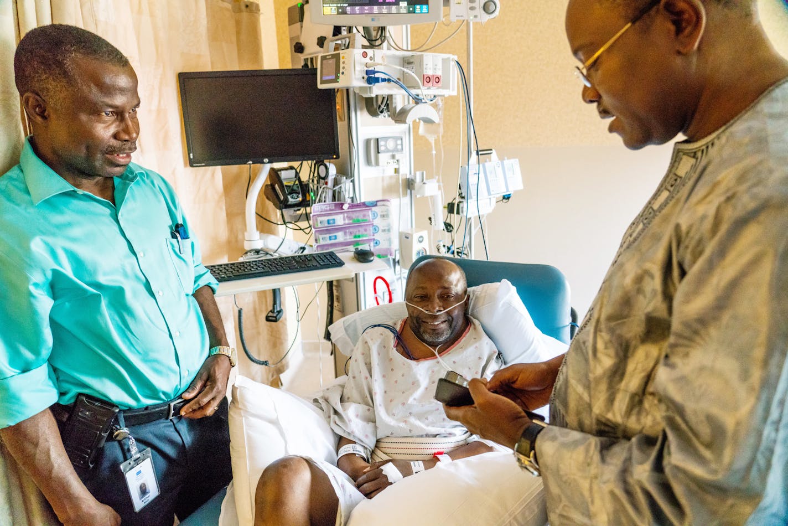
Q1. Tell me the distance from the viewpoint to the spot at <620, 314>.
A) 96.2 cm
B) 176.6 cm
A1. A

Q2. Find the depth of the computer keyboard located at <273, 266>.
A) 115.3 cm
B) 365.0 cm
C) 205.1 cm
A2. C

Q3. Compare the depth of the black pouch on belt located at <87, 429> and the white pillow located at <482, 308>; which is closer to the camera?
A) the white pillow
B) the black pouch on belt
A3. B

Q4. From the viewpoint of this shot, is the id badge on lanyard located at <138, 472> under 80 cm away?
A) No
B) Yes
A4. A

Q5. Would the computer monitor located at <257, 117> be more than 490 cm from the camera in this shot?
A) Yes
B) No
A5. B

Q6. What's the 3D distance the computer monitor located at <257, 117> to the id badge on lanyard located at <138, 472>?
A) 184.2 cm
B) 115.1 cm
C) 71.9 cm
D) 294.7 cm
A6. B

